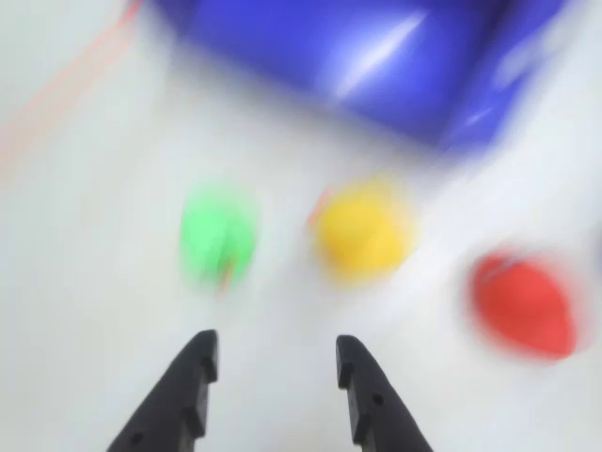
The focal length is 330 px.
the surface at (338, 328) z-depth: 0.216 m
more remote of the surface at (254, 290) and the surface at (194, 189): the surface at (194, 189)
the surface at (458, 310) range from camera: 0.203 m
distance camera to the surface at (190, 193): 0.282 m
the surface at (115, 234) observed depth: 0.285 m
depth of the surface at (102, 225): 0.291 m
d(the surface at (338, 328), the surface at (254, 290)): 0.065 m
